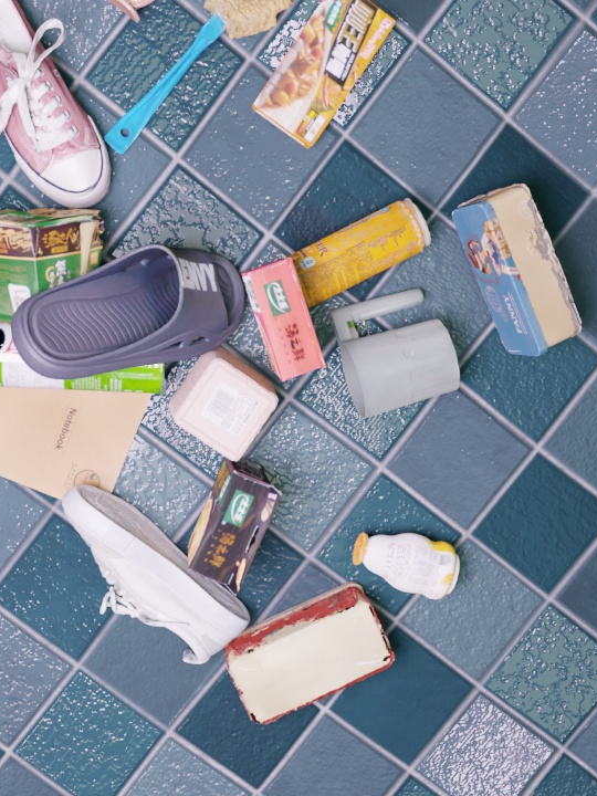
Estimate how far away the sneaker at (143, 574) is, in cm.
106.9
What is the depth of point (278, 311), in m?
0.997
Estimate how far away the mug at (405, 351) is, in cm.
105.9
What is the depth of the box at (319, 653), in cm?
108.6
